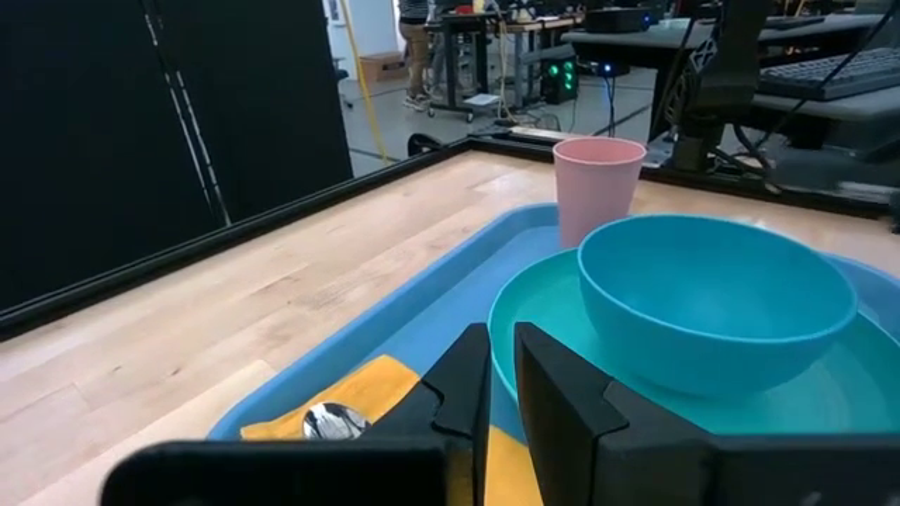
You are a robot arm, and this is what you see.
Prompt: distance from fingertips to the teal plate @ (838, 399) in cm? Answer in JSON.
Response: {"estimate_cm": 26.9}

Prompt: how far do my fingers have to go to hit the spoon, each way
Give it in cm. Answer in JSON. Count right and up and forward as positive.
Response: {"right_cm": -8.0, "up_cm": -12.1, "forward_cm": 11.4}

